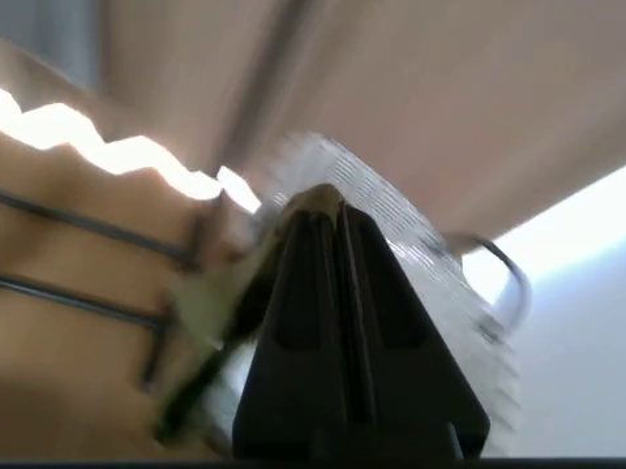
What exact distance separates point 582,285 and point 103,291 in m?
0.914

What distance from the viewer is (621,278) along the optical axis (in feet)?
2.508

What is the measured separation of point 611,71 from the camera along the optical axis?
2.158ft

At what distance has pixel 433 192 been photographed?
942 mm

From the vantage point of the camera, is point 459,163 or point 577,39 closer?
point 577,39

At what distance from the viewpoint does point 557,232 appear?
2.978ft

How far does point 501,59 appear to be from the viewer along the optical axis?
662 mm

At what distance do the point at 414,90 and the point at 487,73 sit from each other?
116 mm

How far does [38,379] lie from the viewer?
26.75 inches

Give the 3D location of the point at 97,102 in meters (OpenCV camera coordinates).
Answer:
(-0.422, -0.260, 0.814)

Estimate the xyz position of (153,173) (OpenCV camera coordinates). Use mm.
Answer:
(-343, -131, 904)

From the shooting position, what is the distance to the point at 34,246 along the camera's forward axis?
0.753 m

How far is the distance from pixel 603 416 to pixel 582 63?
1.915 feet

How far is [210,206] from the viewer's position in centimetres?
91.8

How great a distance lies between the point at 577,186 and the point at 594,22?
14.64 inches

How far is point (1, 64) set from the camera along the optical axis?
2.433 ft

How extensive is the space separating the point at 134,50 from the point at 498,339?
73.3 centimetres

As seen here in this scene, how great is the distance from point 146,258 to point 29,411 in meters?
0.316

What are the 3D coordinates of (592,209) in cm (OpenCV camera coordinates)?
(56.8, -5.1, 86.0)

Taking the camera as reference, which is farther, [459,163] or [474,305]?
[459,163]
